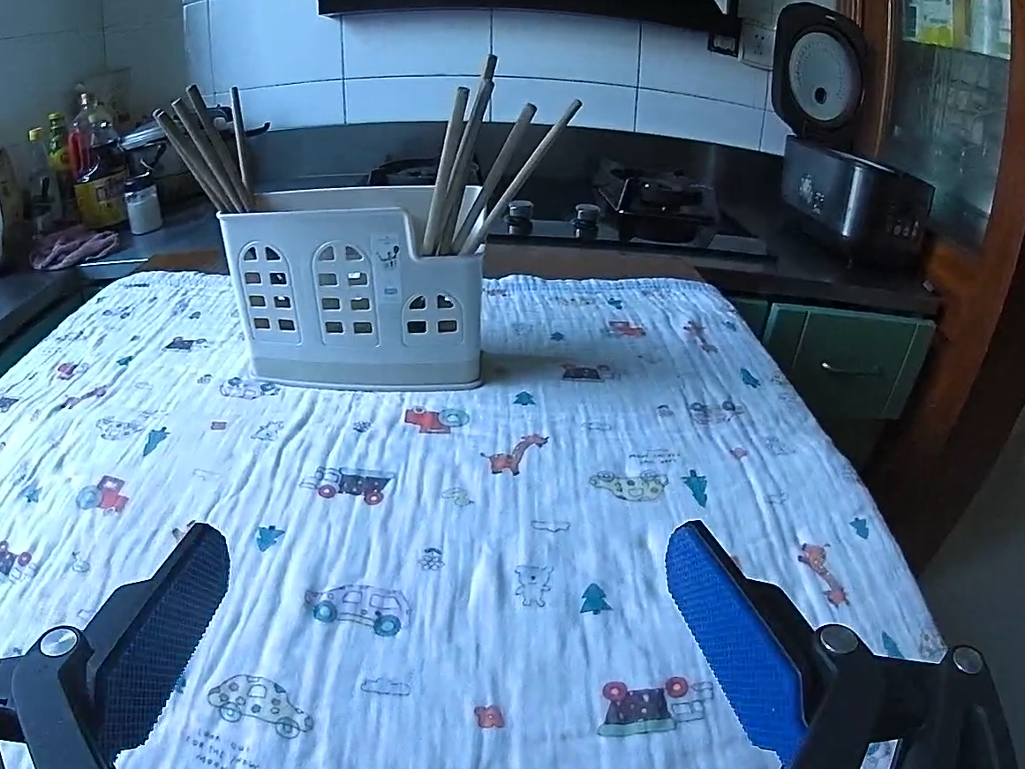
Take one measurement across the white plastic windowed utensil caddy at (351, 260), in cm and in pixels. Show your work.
Actual size ≈ 15.7 cm
Edge pixels: (349, 188), (355, 389)
Apparent size = √((355 - 349)² + (389 - 188)²) = 201 px
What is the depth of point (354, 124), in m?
1.12
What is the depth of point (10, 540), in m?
0.27
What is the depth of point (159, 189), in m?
1.00
